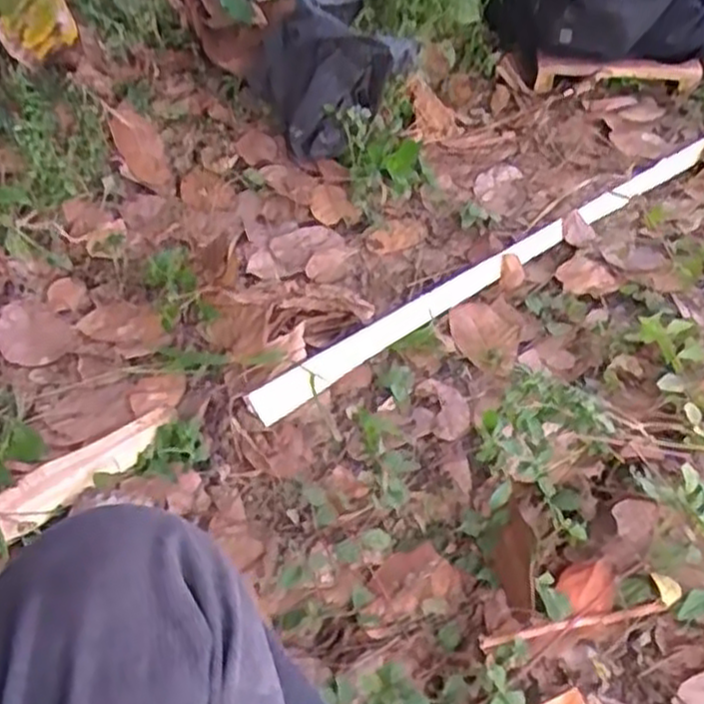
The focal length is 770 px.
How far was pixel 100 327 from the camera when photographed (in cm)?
102.8

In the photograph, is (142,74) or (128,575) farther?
(142,74)

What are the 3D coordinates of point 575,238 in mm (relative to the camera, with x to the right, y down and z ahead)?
(324, -165, 1104)

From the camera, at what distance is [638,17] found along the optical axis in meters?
1.306

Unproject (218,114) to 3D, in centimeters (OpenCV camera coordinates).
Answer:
(-23.4, -41.6, 134.5)

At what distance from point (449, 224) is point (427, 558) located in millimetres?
581

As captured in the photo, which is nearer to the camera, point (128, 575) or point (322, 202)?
point (128, 575)

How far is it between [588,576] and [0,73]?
1065mm

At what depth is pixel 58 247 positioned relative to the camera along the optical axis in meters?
1.052

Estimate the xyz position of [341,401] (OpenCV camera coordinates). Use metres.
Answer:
(-0.013, 0.060, 0.924)

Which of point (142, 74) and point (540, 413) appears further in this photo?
point (142, 74)

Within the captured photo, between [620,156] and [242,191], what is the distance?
0.634 m

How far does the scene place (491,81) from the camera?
150.9cm

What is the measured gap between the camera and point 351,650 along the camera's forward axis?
71.5 cm

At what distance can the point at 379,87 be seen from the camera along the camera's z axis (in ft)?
3.804

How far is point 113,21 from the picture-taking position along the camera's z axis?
130.9 centimetres

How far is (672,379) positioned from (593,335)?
0.126 m

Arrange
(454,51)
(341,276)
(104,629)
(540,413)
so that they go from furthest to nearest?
(454,51), (341,276), (540,413), (104,629)

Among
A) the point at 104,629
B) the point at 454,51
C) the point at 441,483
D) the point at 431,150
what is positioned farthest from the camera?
the point at 454,51

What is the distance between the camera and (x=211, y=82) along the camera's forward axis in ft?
4.599

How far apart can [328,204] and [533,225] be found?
0.316 meters

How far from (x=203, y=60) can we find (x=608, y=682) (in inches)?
48.75

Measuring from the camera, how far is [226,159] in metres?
1.246
